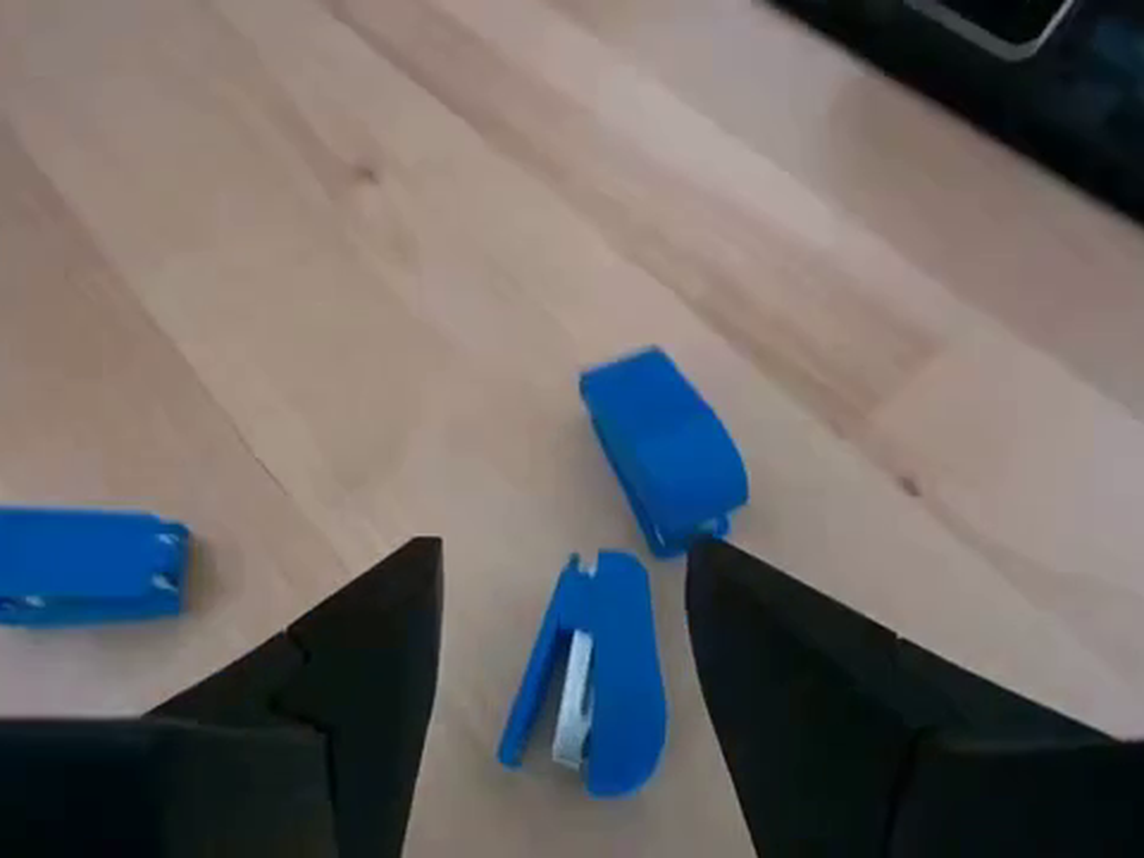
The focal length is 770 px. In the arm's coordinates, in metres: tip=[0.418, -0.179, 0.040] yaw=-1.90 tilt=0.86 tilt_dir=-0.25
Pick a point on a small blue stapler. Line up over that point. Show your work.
Small blue stapler: at (592, 675)
Going straight down, the gripper lands at: (565, 621)
Gap right in the image ≈ 0.004 m
Gap up in the image ≈ -0.008 m
Image right, in the arm's axes = (cos(yaw), sin(yaw)) = (cos(-1.90), sin(-1.90)) = (-0.323, -0.946)
Image up, in the arm's axes = (-sin(yaw), cos(yaw)) = (0.946, -0.323)
Move = gap right * image right + gap up * image up = 0.004 * (-0.323, -0.946) + (-0.008) * (0.946, -0.323) = (-0.009, -0.001) m
Target = tip + move = (0.418, -0.179) + (-0.009, -0.001) = (0.409, -0.180) m
Length of the move = sqrt((-0.009)^2 + (-0.001)^2) = 0.009 m
Lined up before moving (within 0.02 m)? 0.009 < 0.02, so yes
